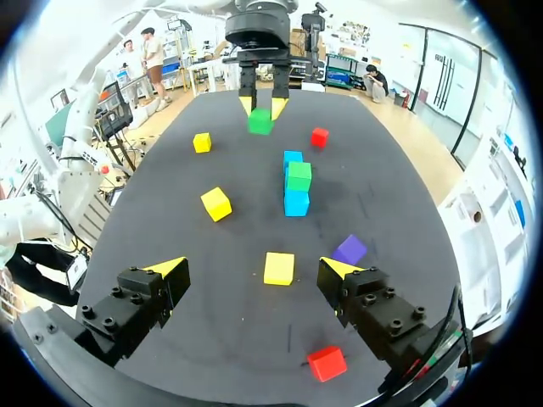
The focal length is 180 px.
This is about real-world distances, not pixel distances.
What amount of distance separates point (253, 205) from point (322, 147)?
208 mm

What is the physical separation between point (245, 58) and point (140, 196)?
0.993 ft

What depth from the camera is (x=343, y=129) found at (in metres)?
0.415

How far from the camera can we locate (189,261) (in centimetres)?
21.4

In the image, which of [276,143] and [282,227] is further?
[276,143]

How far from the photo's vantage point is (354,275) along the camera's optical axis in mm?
69

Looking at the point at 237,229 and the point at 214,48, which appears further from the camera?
the point at 214,48

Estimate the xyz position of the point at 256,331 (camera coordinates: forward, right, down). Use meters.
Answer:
(0.158, -0.004, 0.148)

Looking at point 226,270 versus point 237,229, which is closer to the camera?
point 226,270

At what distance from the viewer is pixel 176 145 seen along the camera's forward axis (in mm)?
391

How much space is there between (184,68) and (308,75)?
2769 mm

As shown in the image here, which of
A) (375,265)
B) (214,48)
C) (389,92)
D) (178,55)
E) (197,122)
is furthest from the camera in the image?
(389,92)

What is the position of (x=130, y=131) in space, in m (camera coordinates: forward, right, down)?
(2.238, -2.135, -1.099)

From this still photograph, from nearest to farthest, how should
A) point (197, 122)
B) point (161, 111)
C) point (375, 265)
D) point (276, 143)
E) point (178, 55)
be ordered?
point (375, 265) → point (276, 143) → point (197, 122) → point (161, 111) → point (178, 55)

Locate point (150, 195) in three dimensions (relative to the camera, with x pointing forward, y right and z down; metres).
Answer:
(0.292, -0.204, -0.004)

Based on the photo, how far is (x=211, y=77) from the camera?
2.272 meters

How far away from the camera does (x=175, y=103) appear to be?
2.686 m

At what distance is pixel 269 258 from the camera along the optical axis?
0.609ft

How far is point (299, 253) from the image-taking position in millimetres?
218

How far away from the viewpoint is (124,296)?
0.163ft

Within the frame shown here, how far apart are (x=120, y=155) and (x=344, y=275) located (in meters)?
2.286

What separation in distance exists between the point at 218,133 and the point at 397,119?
3456 mm

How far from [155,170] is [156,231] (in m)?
0.161
